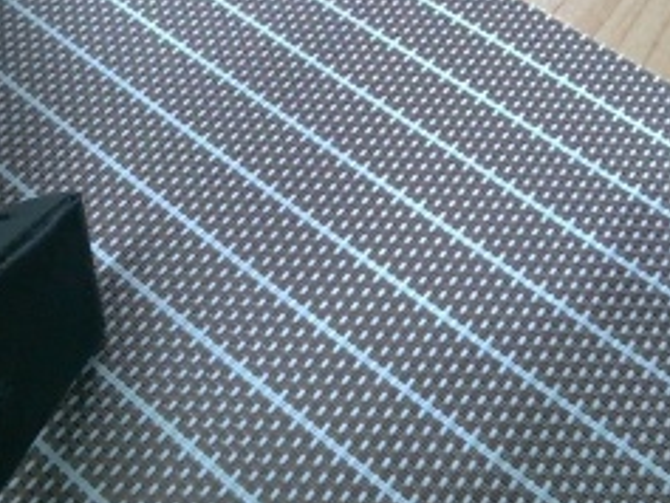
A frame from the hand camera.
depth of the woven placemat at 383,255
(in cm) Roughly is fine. 10
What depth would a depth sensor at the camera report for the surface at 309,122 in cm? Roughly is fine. 11
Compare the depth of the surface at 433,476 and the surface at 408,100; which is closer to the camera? surface at 433,476
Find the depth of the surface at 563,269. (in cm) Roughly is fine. 10
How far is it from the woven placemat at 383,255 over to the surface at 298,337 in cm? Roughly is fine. 2
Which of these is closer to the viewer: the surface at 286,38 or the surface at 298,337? surface at 298,337
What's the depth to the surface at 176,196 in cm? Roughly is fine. 10
